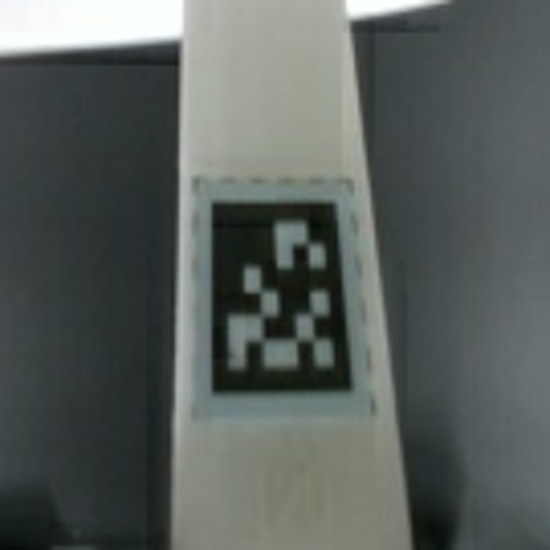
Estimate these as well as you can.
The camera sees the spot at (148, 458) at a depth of 40 centimetres.
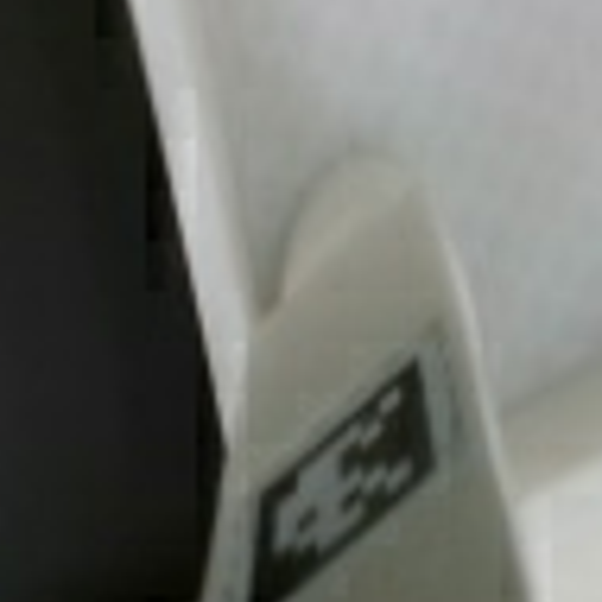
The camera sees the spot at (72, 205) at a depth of 19 centimetres.
